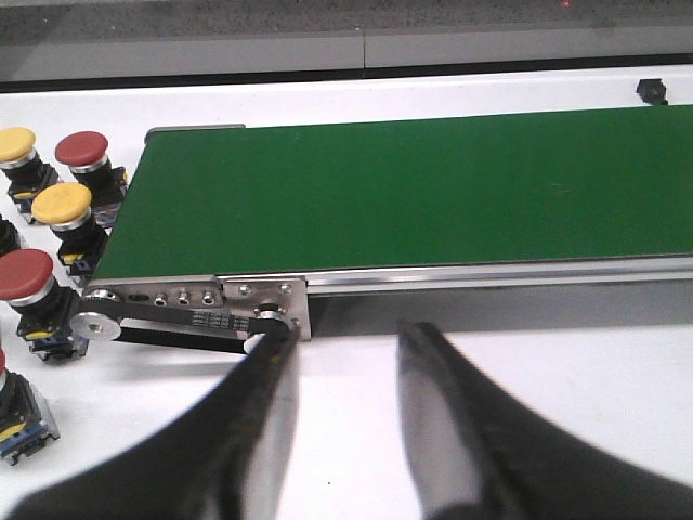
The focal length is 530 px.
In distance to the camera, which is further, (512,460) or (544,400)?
(544,400)

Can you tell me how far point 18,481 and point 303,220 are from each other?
22.5 centimetres

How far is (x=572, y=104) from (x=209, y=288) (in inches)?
16.44

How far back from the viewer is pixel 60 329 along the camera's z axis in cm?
33.8

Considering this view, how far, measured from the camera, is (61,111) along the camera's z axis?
569 millimetres

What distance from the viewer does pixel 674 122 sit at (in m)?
0.397

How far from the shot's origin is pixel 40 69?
1.951ft

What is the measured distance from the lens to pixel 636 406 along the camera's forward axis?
324 mm

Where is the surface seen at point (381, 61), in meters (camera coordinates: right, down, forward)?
(0.038, -0.193, 0.587)

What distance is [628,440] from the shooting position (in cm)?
31.1

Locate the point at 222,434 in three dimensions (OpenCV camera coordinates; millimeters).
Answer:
(-17, 27, 74)

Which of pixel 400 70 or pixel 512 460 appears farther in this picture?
pixel 400 70

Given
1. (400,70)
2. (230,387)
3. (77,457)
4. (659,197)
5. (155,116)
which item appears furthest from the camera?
(400,70)

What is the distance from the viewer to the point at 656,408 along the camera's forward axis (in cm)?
32.2

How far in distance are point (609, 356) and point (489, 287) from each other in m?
0.093

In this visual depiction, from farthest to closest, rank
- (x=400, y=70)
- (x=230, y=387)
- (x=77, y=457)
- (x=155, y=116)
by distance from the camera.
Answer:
(x=400, y=70)
(x=155, y=116)
(x=77, y=457)
(x=230, y=387)

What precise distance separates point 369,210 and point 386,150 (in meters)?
0.065

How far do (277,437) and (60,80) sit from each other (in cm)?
63.1

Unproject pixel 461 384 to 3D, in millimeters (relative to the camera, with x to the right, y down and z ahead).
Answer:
(19, 25, 89)

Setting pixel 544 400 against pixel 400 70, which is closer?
pixel 544 400

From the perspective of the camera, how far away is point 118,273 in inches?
12.58

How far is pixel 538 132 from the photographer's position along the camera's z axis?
0.397 meters

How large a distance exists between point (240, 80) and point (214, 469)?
582mm
